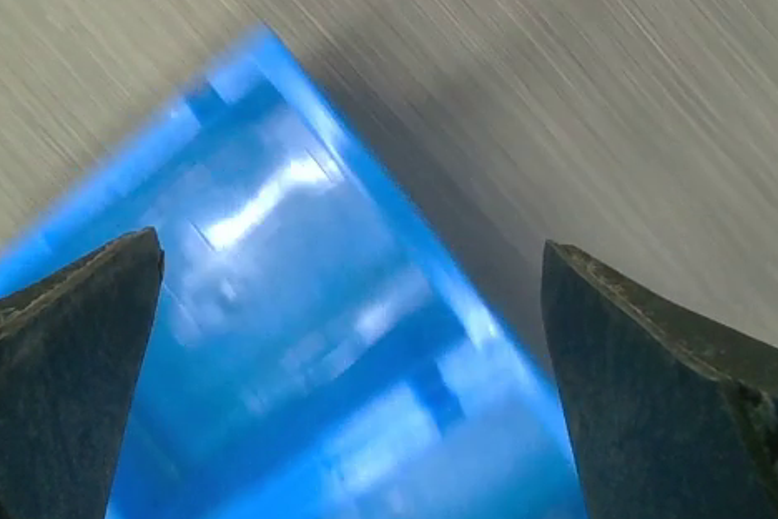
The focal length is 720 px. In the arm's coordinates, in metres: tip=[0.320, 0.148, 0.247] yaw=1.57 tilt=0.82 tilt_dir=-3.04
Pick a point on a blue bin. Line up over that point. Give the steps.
Blue bin: at (344, 441)
Where the gripper would land: (389, 196)
Offset right in the image ≈ -0.017 m
Offset up in the image ≈ -0.098 m
Image right, in the arm's axes = (cos(yaw), sin(yaw)) = (cos(1.57), sin(1.57)) = (0.001, 1.000)
Image up, in the arm's axes = (-sin(yaw), cos(yaw)) = (-1.000, 0.001)
Move = offset right × image right + offset up × image up = -0.017 × (0.001, 1.000) + (-0.098) × (-1.000, 0.001) = (0.098, -0.017) m
New position = tip + move = (0.320, 0.148) + (0.098, -0.017) = (0.418, 0.131) m
Length of the move = √(0.098² + (-0.017)²) = 0.099 m
Already lined up (within 0.02 m)? 0.099 ≥ 0.02, so no
